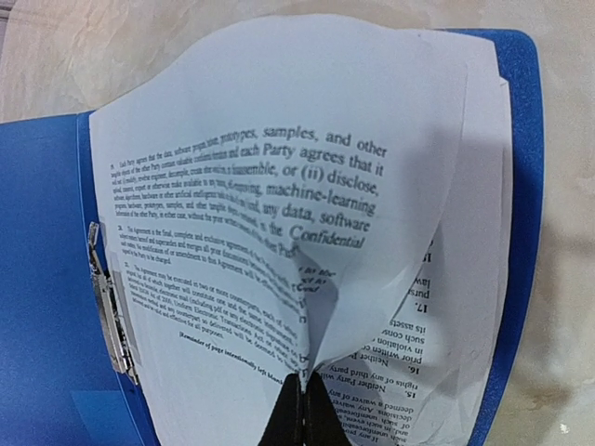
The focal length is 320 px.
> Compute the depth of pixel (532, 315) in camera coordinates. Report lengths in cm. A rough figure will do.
9 centimeters.
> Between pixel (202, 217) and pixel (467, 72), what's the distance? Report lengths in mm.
114 millimeters.
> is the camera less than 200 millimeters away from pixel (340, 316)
Yes.
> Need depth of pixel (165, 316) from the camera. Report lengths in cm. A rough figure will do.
15 centimeters.
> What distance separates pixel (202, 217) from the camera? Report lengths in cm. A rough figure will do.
13 centimeters.
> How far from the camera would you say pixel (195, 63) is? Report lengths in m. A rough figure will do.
0.13 meters.
